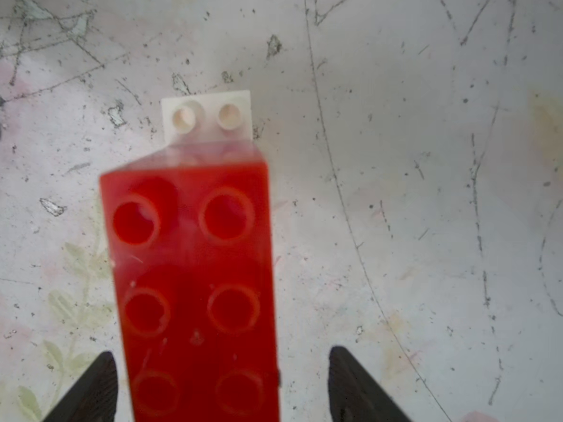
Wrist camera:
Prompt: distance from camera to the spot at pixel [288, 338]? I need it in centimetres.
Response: 20.0cm, roughly.

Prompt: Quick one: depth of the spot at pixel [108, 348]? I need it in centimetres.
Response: Approximately 18.6cm.

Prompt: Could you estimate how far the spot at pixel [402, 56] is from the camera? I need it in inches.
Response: The depth is 6.7in.

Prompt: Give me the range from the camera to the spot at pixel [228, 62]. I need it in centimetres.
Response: About 15.7cm from the camera.

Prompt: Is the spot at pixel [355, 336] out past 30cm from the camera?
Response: no

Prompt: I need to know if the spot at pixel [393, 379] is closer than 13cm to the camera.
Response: no

